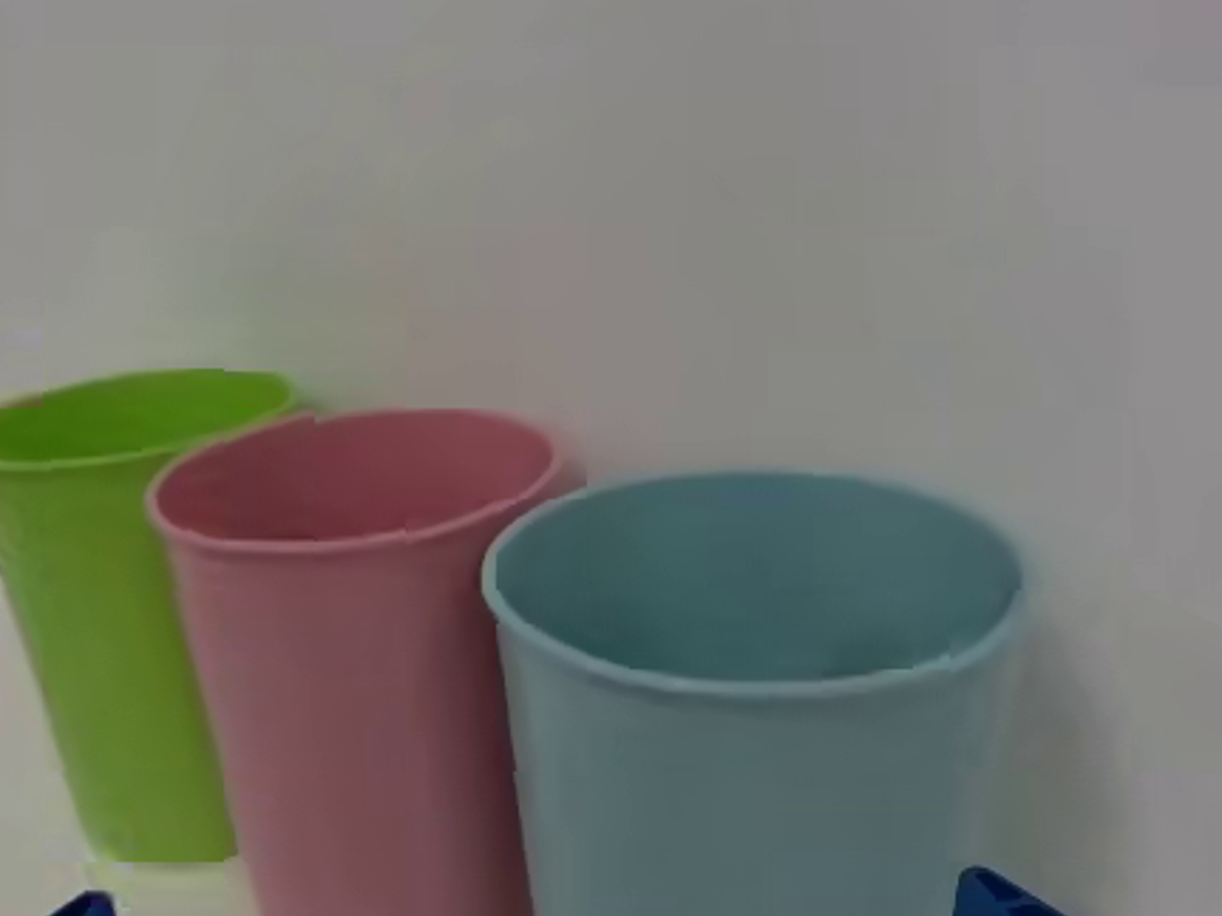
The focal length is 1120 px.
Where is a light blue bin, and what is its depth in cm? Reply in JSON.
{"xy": [752, 781], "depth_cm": 28.8}
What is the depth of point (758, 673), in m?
0.421
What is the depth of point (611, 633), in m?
0.411
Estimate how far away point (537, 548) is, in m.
0.384
